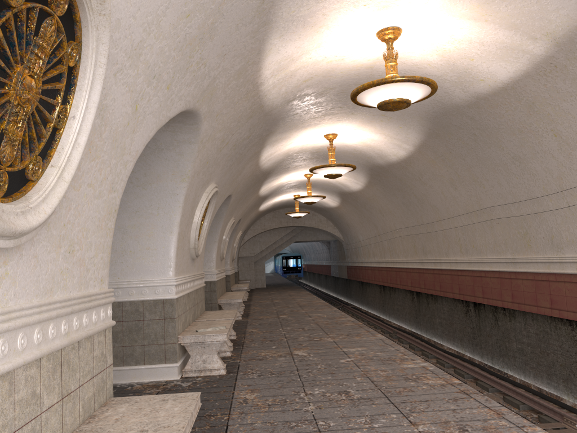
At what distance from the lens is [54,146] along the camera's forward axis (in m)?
2.33

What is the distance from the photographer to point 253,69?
537cm

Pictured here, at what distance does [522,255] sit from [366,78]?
4.10 m

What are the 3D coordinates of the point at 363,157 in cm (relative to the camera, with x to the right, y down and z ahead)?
(187, -147, 1245)

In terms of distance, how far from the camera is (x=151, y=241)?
618 centimetres

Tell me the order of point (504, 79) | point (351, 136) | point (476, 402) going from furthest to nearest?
point (351, 136), point (504, 79), point (476, 402)

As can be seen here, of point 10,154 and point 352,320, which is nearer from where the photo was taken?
point 10,154

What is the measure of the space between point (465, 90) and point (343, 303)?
19993mm

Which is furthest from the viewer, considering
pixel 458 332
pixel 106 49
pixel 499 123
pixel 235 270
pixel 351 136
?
pixel 235 270

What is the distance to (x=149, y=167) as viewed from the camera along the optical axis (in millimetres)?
5802

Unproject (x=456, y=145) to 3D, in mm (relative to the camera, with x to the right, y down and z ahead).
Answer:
(3004, -1277, 8955)

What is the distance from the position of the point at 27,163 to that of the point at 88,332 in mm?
1256

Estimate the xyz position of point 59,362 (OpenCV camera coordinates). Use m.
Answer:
(-1.17, 0.75, 2.56)

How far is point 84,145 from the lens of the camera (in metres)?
2.45

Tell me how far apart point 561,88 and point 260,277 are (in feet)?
72.9

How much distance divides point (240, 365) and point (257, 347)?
4.48 ft

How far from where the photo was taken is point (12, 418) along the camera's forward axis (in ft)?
6.76

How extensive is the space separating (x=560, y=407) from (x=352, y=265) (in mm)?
16672

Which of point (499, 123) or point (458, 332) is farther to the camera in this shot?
point (458, 332)

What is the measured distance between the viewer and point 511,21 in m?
5.36

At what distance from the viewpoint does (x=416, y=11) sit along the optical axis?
18.0 ft

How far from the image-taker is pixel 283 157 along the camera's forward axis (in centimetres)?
1187

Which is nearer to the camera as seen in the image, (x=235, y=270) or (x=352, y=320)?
(x=352, y=320)
